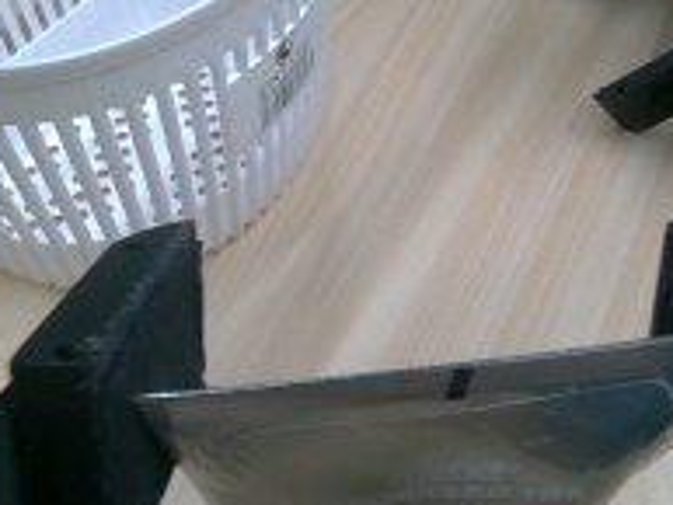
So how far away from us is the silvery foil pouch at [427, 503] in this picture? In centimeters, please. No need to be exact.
8 cm.

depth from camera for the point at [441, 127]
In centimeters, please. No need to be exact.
29 cm.

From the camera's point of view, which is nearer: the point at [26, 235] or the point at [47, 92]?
The point at [47, 92].

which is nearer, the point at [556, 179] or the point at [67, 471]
The point at [67, 471].

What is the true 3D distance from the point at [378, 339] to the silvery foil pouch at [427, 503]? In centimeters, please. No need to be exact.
16 cm.

